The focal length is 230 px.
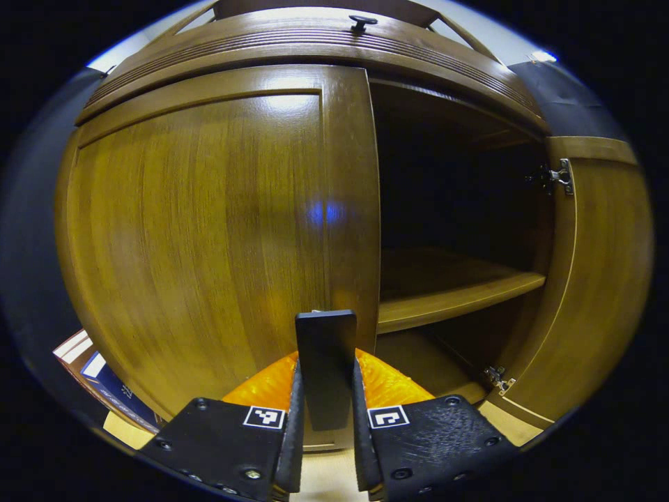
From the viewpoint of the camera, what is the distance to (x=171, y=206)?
10.5 centimetres

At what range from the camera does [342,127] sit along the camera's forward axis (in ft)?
0.353

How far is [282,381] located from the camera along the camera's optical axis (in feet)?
0.307

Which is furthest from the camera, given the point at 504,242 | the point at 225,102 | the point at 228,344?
the point at 504,242

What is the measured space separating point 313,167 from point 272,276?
77 mm

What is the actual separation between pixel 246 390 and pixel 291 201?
0.115 m

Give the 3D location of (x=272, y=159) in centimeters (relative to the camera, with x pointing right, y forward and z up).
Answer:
(-3.4, 11.1, 5.8)

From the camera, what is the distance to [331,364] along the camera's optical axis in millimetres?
104

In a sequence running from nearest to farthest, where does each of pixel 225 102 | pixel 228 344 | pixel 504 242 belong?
1. pixel 225 102
2. pixel 228 344
3. pixel 504 242

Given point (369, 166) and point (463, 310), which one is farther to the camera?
point (463, 310)

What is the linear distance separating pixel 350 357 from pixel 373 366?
1.4cm

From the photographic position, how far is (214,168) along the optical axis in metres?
0.105

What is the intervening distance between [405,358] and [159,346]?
0.398 meters

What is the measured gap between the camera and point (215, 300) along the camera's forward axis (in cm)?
12.7

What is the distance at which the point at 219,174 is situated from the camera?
107 mm

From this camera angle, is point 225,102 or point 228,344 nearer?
point 225,102

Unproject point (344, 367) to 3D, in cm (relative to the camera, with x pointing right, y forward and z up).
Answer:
(0.6, 10.5, -7.1)

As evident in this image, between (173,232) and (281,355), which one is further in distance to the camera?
(281,355)

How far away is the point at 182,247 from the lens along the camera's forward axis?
11.3cm

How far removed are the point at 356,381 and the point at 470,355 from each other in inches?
14.65

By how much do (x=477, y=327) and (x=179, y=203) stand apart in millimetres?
445

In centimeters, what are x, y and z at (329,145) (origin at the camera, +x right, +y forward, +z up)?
(-0.2, 11.2, 6.7)

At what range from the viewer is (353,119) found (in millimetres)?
106
